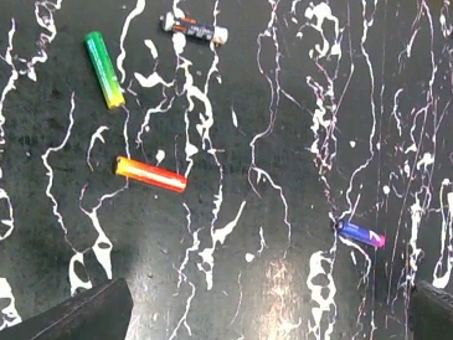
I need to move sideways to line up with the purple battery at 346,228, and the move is 6 cm right.
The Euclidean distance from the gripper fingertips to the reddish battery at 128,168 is 17 cm.
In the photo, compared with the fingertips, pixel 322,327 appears lower.
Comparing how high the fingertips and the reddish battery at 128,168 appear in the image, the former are lower.
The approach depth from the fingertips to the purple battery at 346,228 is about 16 cm.
